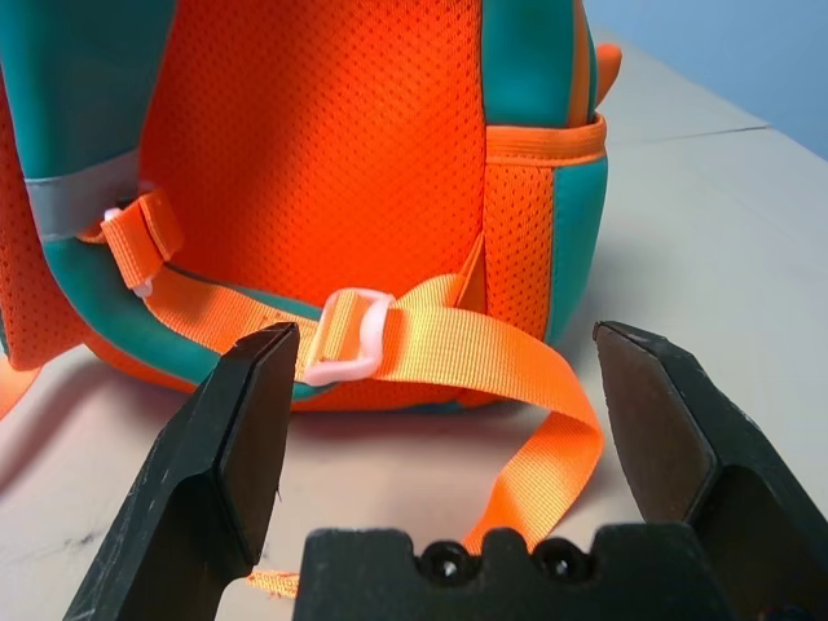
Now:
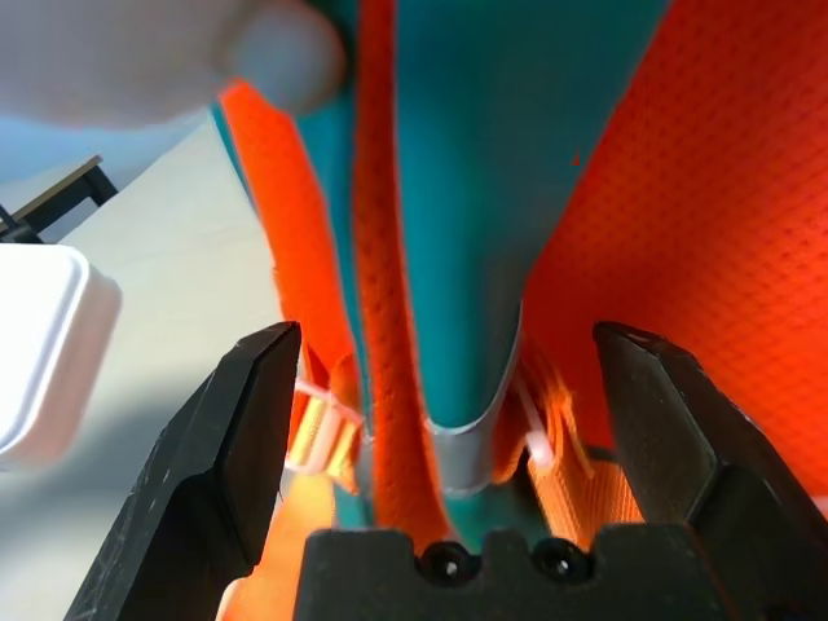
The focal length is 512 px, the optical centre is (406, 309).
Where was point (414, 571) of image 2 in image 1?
on the gripper
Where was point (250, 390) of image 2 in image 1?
on the gripper
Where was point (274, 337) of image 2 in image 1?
on the gripper
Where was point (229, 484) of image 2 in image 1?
on the gripper
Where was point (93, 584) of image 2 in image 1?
on the gripper
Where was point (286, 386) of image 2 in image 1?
on the gripper
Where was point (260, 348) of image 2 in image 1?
on the gripper
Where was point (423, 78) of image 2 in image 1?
out of view
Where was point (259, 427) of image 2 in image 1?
on the gripper
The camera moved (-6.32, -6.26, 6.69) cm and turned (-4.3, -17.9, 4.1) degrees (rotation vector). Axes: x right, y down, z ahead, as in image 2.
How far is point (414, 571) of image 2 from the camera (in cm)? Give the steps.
Match in image 1: it moves with the camera, so can't triangulate
Depth: about 5.8 cm
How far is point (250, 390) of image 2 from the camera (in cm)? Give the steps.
Match in image 1: it moves with the camera, so can't triangulate
Depth: about 8.8 cm
